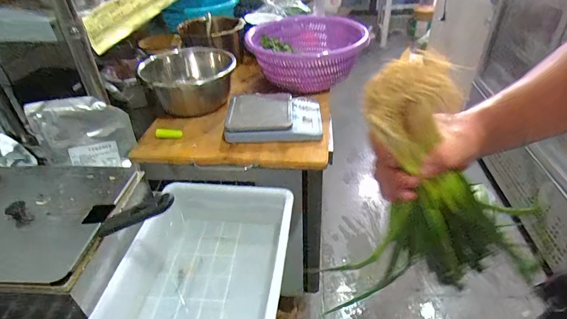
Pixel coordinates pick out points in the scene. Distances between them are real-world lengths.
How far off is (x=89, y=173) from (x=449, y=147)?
619mm

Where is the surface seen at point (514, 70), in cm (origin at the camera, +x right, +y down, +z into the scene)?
(124.9, -48.1, 186.5)

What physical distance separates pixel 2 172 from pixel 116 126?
0.232 metres

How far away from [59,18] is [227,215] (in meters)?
0.485

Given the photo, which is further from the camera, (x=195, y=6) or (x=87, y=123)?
(x=195, y=6)

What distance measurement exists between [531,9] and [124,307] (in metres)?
2.252

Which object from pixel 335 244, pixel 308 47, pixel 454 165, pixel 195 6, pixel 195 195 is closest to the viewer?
pixel 454 165

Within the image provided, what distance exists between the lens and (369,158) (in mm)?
2191

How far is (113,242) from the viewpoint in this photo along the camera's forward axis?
0.638 m

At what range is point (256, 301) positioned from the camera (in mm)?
633

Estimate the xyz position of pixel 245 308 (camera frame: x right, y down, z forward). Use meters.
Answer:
(-0.067, 0.264, 0.621)

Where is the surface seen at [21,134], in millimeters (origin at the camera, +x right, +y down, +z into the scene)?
(-619, -59, 830)

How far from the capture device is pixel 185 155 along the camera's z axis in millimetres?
773

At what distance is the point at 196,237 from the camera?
28.28 inches

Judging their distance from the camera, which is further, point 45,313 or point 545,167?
point 45,313

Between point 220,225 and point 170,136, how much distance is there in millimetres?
242

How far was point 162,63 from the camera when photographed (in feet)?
3.268

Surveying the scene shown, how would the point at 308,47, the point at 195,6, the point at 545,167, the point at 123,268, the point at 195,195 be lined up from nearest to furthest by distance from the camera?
the point at 545,167
the point at 123,268
the point at 195,195
the point at 308,47
the point at 195,6

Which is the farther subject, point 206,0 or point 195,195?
point 206,0

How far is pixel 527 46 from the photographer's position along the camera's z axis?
1824mm

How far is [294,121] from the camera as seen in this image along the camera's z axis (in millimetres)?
802

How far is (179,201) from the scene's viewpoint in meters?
0.730

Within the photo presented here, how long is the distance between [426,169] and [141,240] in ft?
1.656
